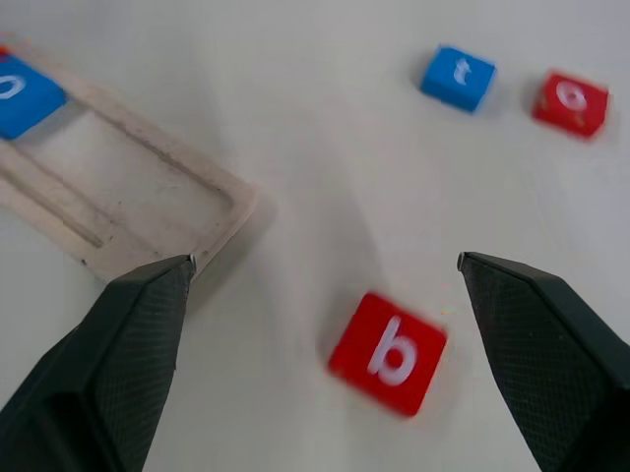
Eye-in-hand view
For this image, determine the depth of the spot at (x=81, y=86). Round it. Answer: 18 cm
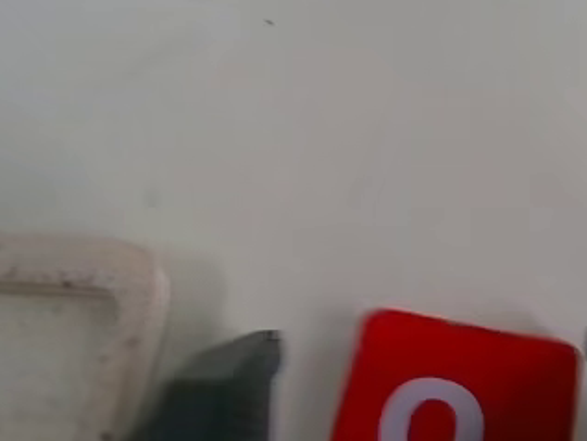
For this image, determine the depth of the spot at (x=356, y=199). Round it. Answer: 13 cm
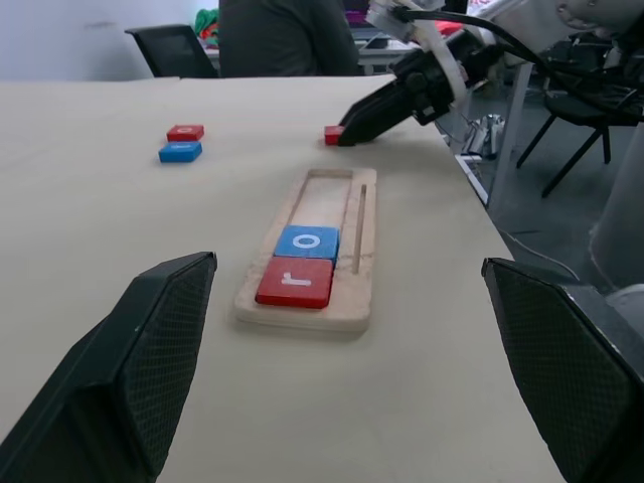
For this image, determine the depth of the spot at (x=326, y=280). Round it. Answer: 18 cm
